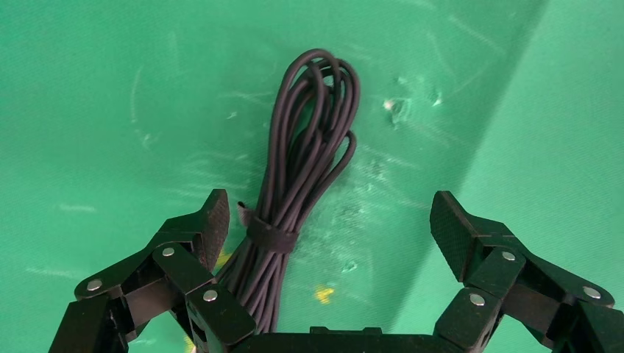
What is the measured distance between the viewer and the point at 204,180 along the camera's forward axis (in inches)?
7.62

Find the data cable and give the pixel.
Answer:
(298, 184)

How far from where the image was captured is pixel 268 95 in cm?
18.6

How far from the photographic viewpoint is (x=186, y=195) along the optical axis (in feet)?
0.639
